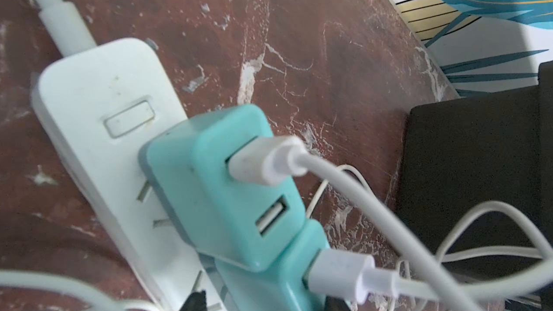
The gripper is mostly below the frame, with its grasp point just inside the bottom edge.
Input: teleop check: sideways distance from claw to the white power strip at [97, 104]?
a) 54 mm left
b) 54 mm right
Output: a
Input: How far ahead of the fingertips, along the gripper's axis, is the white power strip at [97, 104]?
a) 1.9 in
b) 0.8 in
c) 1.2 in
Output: c
